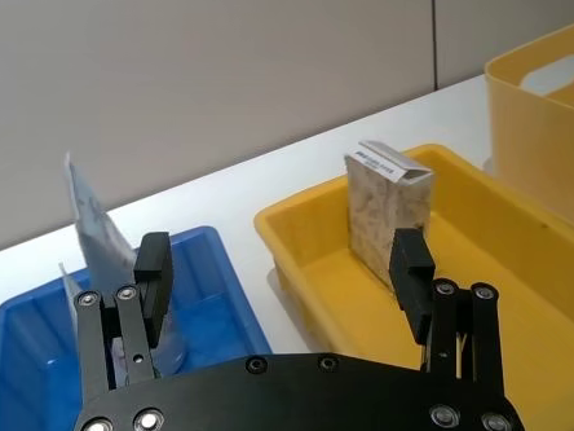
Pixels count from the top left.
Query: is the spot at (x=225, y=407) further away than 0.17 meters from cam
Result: no
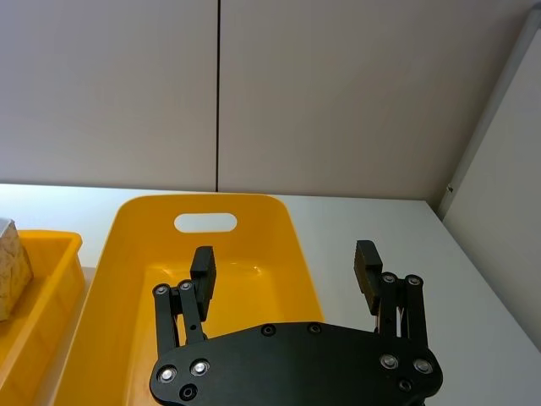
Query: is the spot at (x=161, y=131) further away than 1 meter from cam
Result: no
